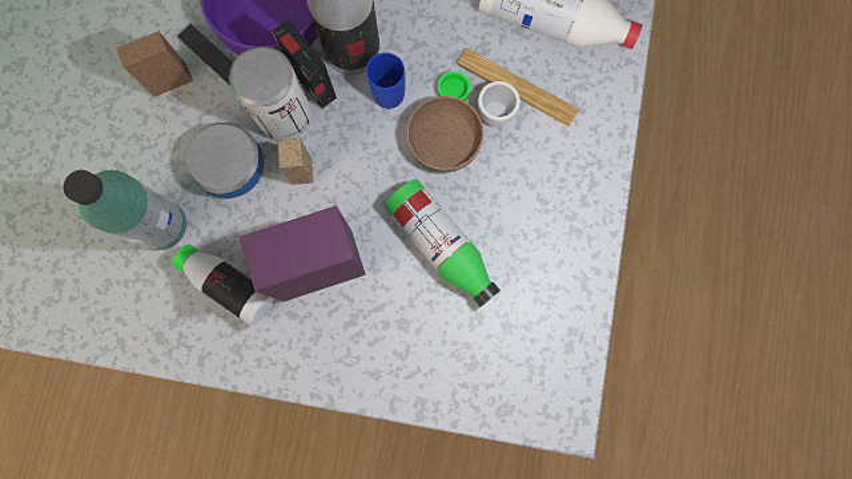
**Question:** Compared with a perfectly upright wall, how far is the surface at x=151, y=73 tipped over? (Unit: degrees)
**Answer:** 0 degrees.

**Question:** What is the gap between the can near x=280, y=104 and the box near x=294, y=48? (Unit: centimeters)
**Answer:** 0.8 cm.

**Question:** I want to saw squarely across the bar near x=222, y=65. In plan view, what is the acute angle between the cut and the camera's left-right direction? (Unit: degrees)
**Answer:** 47 degrees.

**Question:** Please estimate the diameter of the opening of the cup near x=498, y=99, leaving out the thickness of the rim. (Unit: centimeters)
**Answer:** 3.9 cm.

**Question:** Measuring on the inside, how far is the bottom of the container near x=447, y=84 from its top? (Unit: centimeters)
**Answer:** 1.4 cm.

